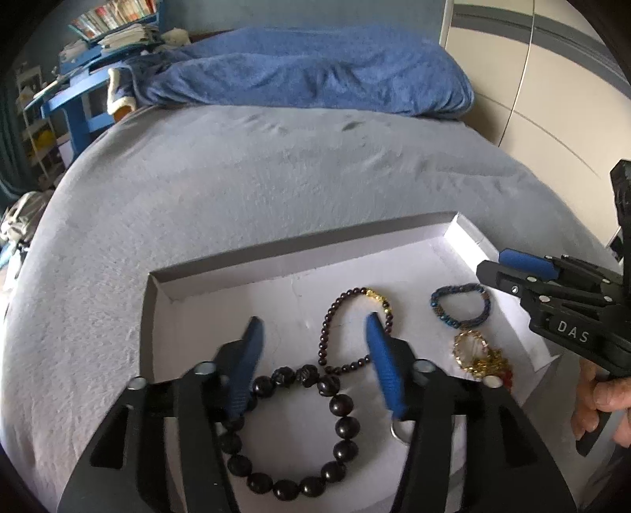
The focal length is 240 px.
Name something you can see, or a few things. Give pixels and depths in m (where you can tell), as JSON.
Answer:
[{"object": "white tray", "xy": [299, 252], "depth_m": 0.184}, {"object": "rumpled blue blanket", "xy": [315, 71], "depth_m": 0.631}, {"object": "pale wall", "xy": [532, 79]}, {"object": "large dark-bead bracelet", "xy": [343, 425]}, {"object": "maroon small-bead bracelet", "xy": [323, 339]}]

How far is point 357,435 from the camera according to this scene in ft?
0.39

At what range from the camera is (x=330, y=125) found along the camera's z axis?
476mm

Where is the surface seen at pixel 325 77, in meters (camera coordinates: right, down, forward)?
(0.033, -0.614, 0.647)

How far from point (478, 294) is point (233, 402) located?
226mm

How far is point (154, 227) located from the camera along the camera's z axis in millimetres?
226

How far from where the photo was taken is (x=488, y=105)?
3.310ft

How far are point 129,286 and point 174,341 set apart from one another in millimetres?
81

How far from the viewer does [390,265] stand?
210 mm

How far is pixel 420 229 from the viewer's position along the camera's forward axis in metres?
0.22

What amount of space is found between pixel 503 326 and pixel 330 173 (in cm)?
28.5

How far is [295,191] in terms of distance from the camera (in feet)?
0.95

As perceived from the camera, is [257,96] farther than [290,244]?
Yes

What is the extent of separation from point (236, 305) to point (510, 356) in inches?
9.46

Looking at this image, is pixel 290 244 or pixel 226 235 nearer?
pixel 290 244

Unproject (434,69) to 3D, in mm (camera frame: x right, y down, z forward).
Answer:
(447, -718, 616)

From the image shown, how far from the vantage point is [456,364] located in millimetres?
150

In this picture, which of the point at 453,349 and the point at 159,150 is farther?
the point at 159,150
